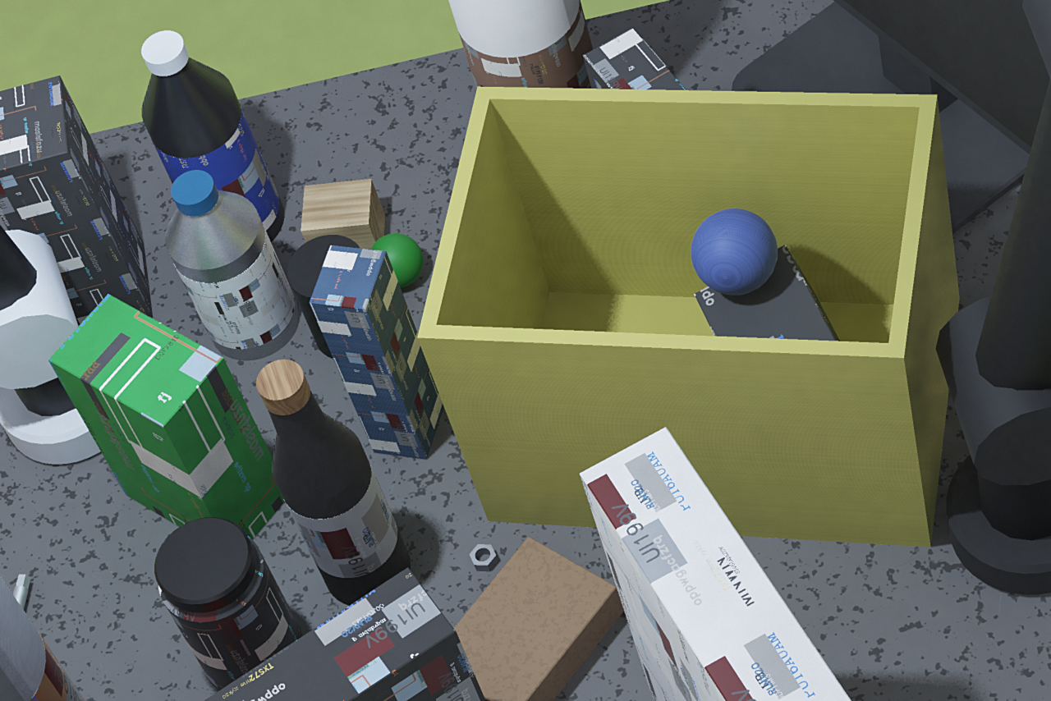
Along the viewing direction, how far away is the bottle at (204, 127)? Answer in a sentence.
I'd estimate 6.5 feet.
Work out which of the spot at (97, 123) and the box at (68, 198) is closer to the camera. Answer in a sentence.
The box at (68, 198) is nearer.
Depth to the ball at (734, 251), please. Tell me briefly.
6.0 feet or so.
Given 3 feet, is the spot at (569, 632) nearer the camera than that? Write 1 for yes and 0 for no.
0
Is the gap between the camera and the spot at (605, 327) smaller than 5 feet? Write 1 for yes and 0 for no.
0
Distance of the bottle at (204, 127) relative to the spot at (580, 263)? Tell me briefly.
Straight line: 0.9 feet.
